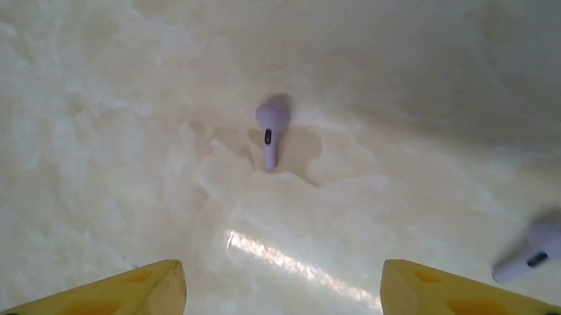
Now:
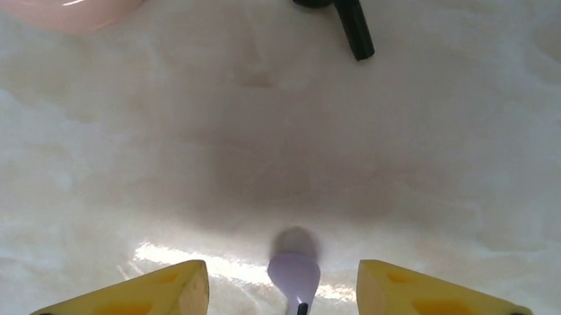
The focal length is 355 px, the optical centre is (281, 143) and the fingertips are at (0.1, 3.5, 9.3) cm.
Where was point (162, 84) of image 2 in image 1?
[211, 2]
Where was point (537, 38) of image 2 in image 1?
out of view
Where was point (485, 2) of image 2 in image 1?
out of view
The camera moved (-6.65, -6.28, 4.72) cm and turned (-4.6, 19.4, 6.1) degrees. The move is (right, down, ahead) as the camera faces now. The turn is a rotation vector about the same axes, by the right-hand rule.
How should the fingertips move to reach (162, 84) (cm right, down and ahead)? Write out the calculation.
Match in image 1: (211, 2)
Lens distortion: small
Without the rotation = (211, 2) rotated by (4.6, -19.4, -6.1) degrees = (45, -40)
Parallax in y = -40 - 84 = -124 px
Pixels from centre = -40 - 143 = -183 px
Depth = (focal length · move down - pixels from centre · move ahead) / parallax = (355 · (-6.28) - (-183) · 4.72) / (-124) = (-2229.4 - (-863.76)) / (-124) = -1365.64 / (-124) = 11.0 cm
Right of the camera = (x - centre x) · depth / focal length = (162 - 281) · 11.0 / 355 = -3.7 cm
Down from the camera = (y - centre y) · depth / focal length = (84 - 143) · 11.0 / 355 = -1.8 cm
From the fingertips = (right, down, depth) - fingertips = (-3.7, -1.8, 11.0) - (0.1, 3.5, 9.3) = (-3.8, -5.3, 1.7) cm
Would closing now pinch that exact spot? no
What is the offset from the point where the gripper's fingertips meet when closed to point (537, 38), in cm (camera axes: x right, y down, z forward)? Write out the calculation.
Match in image 1: out of view, so can't triangulate
Estimated depth ≈ 10.0 cm
Right of the camera = (x - centre x) · depth / focal length = (537 - 281) · 10.0 / 355 = 7.2 cm
Down from the camera = (y - centre y) · depth / focal length = (38 - 143) · 10.0 / 355 = -3.0 cm
From the fingertips = (right, down, depth) - fingertips = (7.2, -3.0, 10.0) - (0.1, 3.5, 9.3) = (7.1, -6.5, 0.7) cm
Would closing now pinch that exact spot? no
